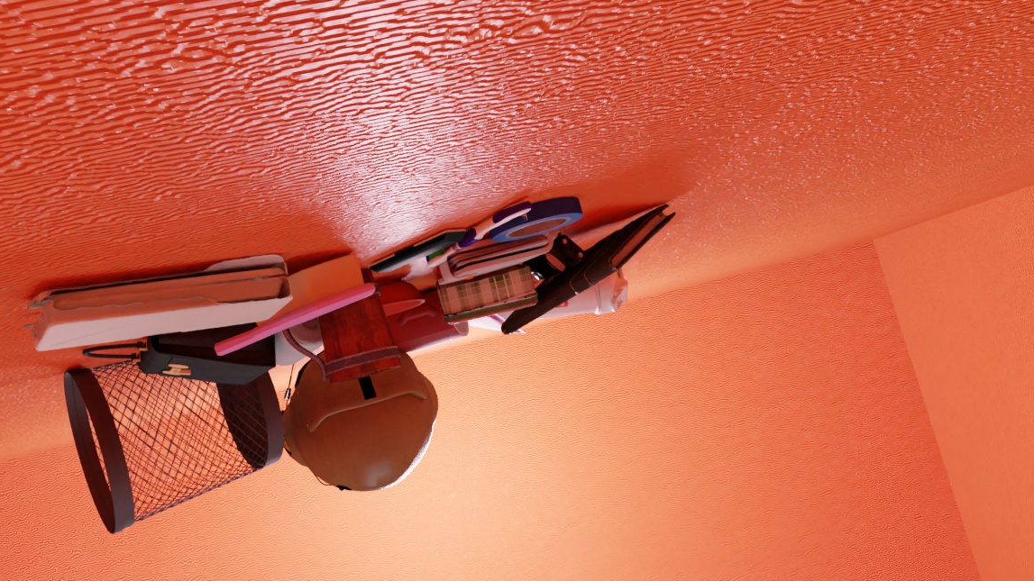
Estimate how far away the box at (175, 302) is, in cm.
67.6
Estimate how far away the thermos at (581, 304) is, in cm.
132.3
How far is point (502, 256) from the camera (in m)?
0.890
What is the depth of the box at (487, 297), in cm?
104.5
